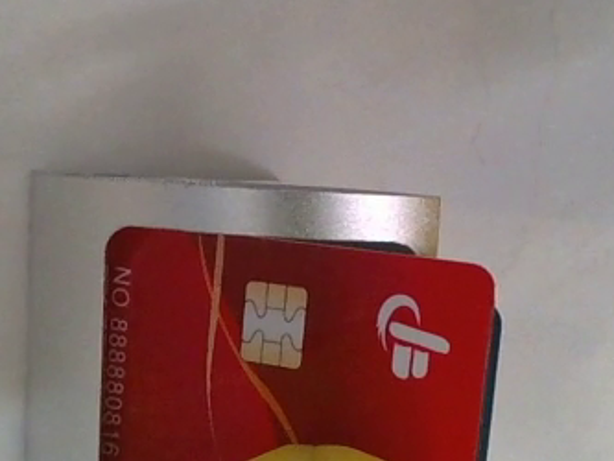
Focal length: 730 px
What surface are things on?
They are on a plain, pale, off-white surface.

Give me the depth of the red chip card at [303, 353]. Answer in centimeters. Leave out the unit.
9.2

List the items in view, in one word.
Cards

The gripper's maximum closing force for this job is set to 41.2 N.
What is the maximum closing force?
The maximum closing force is 41.2 N.

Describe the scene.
A red card with a chip, a white logo and a printed number lies over a silvery, flat rectangular object. Something dark peeks out from behind the card. The background is a plain, pale surface.

